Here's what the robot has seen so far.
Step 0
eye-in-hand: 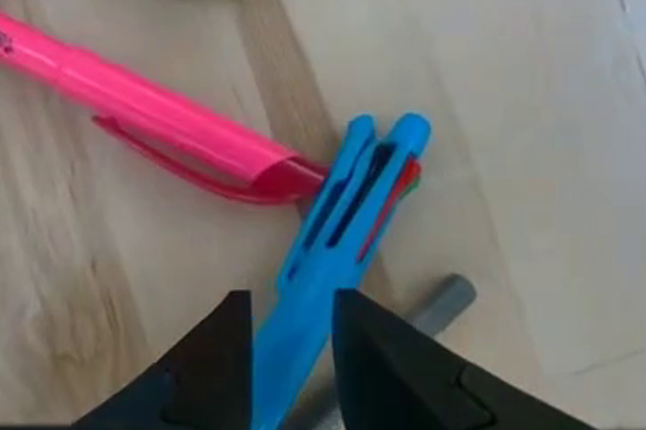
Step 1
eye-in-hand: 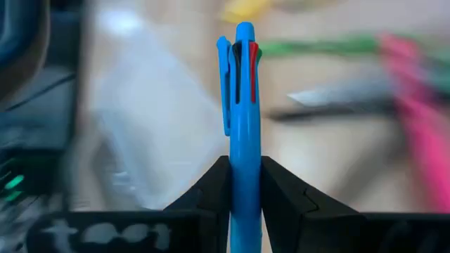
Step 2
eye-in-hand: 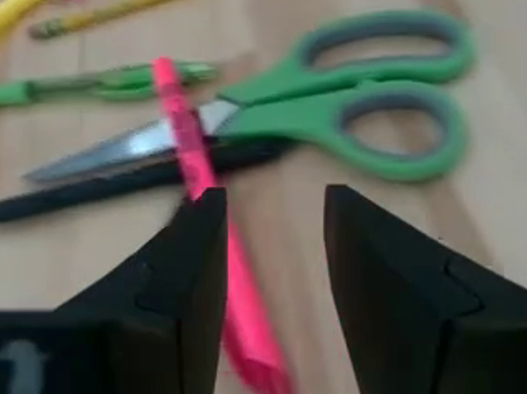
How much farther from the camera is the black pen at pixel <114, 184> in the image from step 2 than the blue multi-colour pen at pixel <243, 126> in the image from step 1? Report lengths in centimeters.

12.7

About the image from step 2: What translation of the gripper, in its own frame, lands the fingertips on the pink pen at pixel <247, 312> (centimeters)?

left: 0.5 / down: 6.1 / forward: 4.3

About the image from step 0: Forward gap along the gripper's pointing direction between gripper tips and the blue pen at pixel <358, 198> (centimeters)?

2.5

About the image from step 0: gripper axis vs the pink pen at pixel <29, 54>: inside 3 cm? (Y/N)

N.

